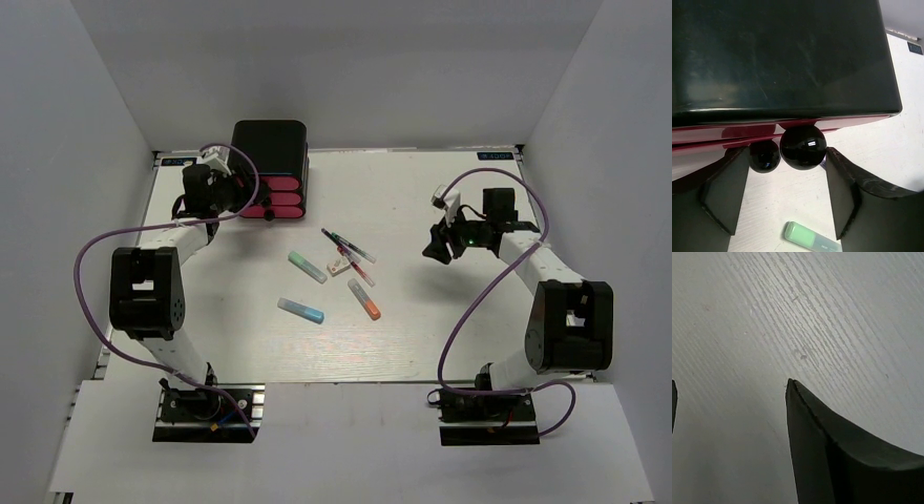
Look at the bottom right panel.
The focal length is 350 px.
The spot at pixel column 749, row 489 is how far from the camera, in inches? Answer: 10in
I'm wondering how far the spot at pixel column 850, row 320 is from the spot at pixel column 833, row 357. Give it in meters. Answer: 0.03m
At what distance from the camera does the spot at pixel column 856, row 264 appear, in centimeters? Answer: 24cm
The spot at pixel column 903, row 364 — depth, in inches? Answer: 10in
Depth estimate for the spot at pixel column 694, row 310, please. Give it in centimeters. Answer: 24cm
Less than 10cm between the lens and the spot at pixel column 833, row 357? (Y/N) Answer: N
